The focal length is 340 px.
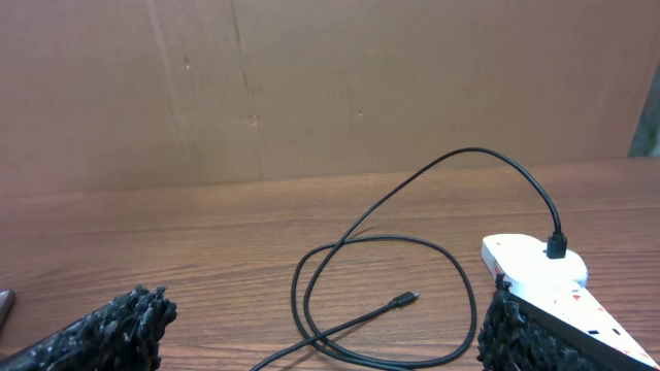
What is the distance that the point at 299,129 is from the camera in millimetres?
615

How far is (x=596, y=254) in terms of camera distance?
0.37 m

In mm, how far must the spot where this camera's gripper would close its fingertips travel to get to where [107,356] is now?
53

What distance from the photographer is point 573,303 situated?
27.8 centimetres

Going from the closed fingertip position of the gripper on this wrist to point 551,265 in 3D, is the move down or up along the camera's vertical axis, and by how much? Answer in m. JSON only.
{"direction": "down", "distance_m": 0.035}

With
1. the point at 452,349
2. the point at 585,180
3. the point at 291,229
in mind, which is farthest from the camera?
the point at 585,180

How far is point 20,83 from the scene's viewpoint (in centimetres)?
61.5

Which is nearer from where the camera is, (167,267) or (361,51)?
(167,267)

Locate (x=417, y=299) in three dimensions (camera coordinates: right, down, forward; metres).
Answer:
(0.092, 0.118, 0.342)

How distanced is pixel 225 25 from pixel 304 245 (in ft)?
1.27

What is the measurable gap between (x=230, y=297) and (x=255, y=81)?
0.37 metres

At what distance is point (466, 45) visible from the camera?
536 millimetres

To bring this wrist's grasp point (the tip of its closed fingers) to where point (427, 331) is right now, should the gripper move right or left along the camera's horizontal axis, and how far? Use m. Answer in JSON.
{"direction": "right", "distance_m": 0.093}

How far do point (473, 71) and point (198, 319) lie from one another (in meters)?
0.54

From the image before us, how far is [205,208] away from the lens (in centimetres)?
57.3

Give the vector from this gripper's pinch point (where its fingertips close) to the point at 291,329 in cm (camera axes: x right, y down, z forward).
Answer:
(-3.4, 10.6, 22.8)

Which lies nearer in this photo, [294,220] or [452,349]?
[452,349]

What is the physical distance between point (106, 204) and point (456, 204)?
2.041 feet

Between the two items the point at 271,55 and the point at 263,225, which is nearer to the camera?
the point at 263,225

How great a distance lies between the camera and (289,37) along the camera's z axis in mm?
552

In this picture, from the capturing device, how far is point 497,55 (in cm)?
53.8

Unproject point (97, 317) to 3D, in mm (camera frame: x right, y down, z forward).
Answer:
(-50, 29, 73)

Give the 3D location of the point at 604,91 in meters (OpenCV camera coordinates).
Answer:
(0.459, -0.153, 0.547)

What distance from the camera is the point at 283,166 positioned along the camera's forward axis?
64.8 cm

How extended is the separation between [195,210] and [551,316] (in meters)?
0.57

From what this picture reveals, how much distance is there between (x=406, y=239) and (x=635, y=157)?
0.48m

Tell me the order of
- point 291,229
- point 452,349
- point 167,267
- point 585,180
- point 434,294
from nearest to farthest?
point 452,349, point 434,294, point 167,267, point 291,229, point 585,180
